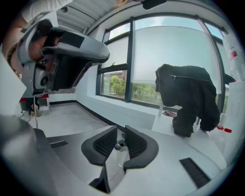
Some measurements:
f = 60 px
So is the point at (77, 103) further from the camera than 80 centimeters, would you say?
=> Yes.
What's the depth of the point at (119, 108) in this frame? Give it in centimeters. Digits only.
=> 78.8
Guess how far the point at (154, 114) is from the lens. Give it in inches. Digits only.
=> 21.5
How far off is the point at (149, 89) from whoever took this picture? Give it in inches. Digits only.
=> 35.6
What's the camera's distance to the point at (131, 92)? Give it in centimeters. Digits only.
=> 104.6
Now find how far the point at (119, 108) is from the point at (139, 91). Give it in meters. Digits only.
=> 0.473
